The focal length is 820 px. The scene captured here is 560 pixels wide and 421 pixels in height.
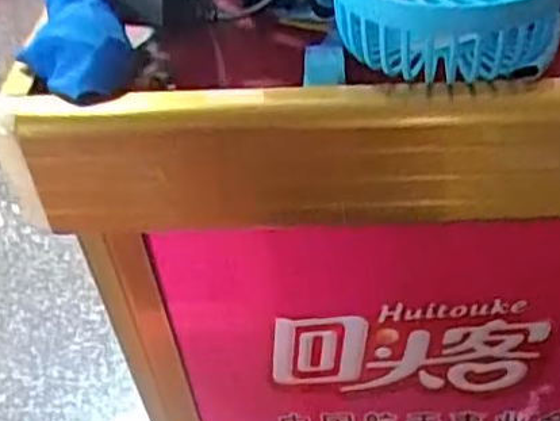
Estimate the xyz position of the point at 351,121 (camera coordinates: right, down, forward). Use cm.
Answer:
(3.1, -3.8, 35.6)

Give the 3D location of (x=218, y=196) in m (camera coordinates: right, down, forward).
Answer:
(-0.028, -0.006, 0.387)

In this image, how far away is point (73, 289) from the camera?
1222 mm

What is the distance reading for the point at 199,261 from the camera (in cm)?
42.7

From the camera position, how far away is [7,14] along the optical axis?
1.68 meters

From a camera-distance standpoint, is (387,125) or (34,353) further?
(34,353)

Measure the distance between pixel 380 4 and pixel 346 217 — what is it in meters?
0.10

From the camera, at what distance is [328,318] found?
0.46m

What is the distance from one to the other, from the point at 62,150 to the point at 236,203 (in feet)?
0.26

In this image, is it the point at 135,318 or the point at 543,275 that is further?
the point at 135,318

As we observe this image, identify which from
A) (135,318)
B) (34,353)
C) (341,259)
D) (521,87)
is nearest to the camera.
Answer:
(521,87)

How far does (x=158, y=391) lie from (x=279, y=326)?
108mm

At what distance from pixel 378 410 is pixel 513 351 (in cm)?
9.9

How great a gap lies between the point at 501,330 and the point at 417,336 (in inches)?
1.90

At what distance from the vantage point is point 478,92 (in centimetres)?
35.6

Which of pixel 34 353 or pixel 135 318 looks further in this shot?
pixel 34 353

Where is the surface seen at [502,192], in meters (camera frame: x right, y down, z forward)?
(0.102, -0.008, 0.369)

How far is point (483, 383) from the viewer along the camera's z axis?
0.49 metres

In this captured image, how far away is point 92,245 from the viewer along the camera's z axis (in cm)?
42.6

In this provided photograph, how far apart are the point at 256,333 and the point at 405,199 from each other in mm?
141

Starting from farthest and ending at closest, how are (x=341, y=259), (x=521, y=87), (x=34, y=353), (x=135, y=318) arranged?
(x=34, y=353)
(x=135, y=318)
(x=341, y=259)
(x=521, y=87)

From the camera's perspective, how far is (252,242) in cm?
41.3

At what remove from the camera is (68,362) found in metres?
1.14
